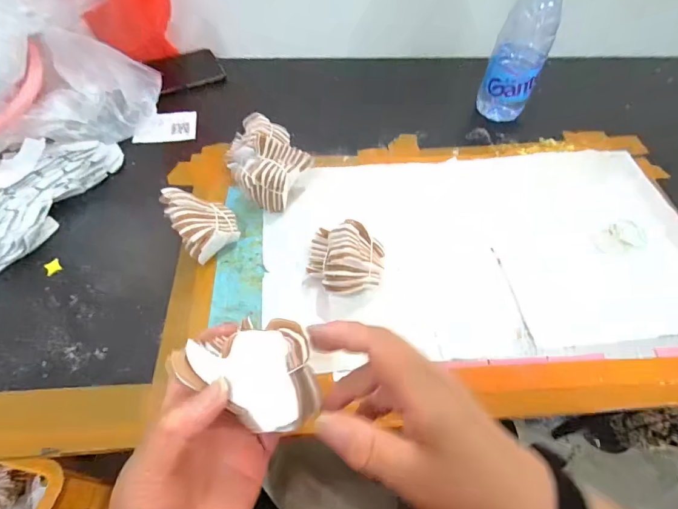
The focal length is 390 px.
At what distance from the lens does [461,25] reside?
669mm

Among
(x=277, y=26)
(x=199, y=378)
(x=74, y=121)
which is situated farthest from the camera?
(x=277, y=26)

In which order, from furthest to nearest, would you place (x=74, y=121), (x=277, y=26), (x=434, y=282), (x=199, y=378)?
(x=277, y=26), (x=74, y=121), (x=434, y=282), (x=199, y=378)

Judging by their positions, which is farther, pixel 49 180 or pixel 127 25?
pixel 127 25

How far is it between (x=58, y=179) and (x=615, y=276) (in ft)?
2.13

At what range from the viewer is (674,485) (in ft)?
2.80

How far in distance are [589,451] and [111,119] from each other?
1248 mm

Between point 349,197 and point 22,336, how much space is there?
37.2 cm

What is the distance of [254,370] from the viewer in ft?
0.71

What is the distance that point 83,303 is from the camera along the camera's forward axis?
15.60 inches

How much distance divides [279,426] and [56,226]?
1.276 ft

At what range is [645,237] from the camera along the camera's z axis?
1.508 ft

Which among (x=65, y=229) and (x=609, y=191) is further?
(x=609, y=191)

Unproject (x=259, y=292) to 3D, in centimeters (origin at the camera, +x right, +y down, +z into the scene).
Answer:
(-8.3, 4.0, 40.8)

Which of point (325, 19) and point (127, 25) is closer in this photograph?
point (127, 25)

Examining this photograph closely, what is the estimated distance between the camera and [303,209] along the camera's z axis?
475mm

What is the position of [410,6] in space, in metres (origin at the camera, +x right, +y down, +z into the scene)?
(0.122, -0.422, 0.673)

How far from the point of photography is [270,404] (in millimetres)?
215

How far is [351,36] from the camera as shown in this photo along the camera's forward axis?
704 millimetres

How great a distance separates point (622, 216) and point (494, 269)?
0.616 feet

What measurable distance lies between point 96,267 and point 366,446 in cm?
36.3

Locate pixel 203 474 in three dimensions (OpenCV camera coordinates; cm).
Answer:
(-8.2, 13.4, 23.8)

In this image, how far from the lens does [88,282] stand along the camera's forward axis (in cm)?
41.3
